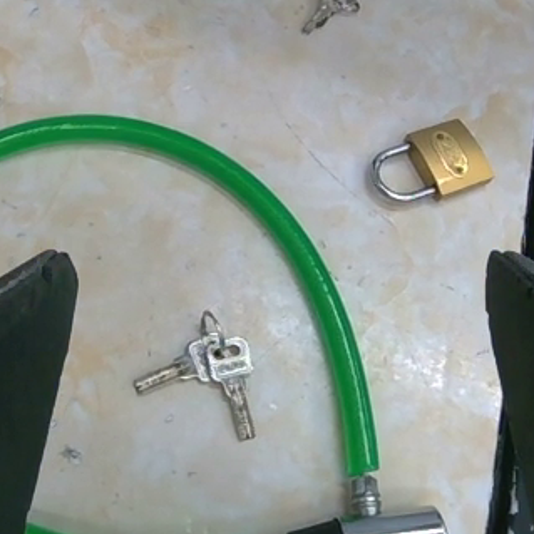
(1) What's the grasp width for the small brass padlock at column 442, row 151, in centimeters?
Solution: About 3.5 cm across.
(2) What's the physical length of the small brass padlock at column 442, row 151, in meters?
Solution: I'd say 0.056 m.
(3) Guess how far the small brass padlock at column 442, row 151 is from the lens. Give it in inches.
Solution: Approximately 14.0 in.
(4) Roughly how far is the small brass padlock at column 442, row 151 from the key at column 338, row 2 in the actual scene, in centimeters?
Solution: Approximately 11.0 cm.
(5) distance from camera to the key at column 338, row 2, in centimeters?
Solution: Close to 40.7 cm.
